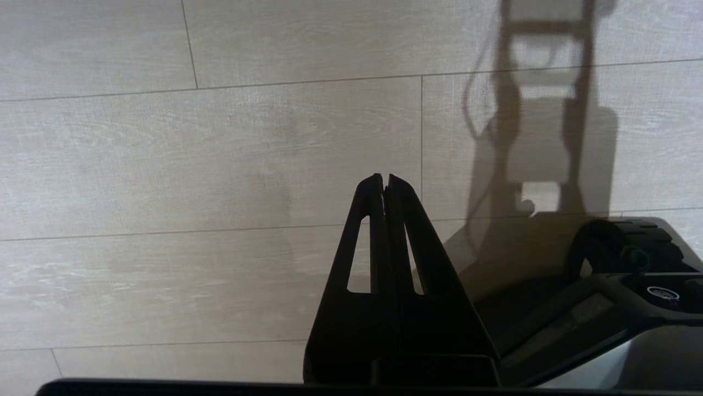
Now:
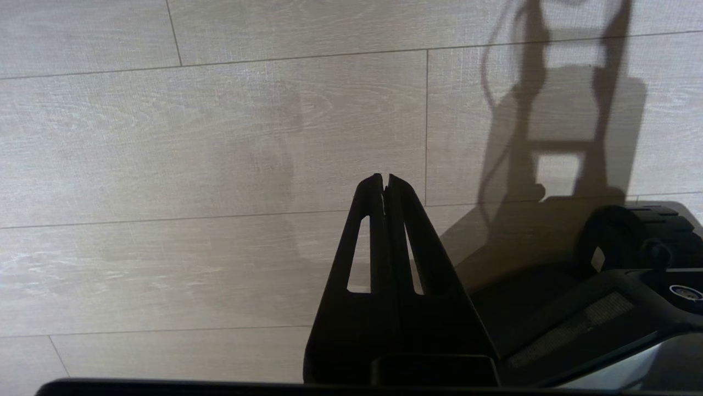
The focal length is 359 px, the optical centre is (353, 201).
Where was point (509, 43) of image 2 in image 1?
[495, 70]
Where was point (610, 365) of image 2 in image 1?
[593, 359]
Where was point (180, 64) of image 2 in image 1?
[196, 87]
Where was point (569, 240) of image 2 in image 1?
[559, 255]
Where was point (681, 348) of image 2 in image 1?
[657, 341]
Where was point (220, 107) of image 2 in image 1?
[231, 126]
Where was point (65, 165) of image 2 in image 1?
[82, 179]
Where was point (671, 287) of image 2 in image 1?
[649, 288]
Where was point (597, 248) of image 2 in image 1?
[585, 260]
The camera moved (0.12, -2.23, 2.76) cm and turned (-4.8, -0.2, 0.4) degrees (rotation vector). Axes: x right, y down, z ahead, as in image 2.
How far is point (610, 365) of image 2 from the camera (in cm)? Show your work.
In image 1: (593, 359)
Lens distortion: small
Without the rotation = (593, 359) rotated by (4.8, 0.2, -0.4) degrees = (588, 323)
Disparity in y = 323 − 365 = -42 px
Pixels from centre = 323 − 201 = 122 px
Depth = (focal length × move down − pixels from centre × move ahead) ÷ disparity = (359 × (-2.23) − 122 × 2.76) ÷ (-42) = (-800.57 − 336.72) ÷ (-42) = -1137.29 ÷ (-42) = 27.1 cm
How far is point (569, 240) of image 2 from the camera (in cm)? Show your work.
In image 1: (559, 255)
Lens distortion: small
Without the rotation = (559, 255) rotated by (4.8, 0.2, -0.4) degrees = (559, 223)
Disparity in y = 223 − 240 = -17 px
Pixels from centre = 223 − 201 = 22 px
Depth = (focal length × move down − pixels from centre × move ahead) ÷ disparity = (359 × (-2.23) − 22 × 2.76) ÷ (-17) = (-800.57 − 60.72) ÷ (-17) = -861.29 ÷ (-17) = 50.7 cm
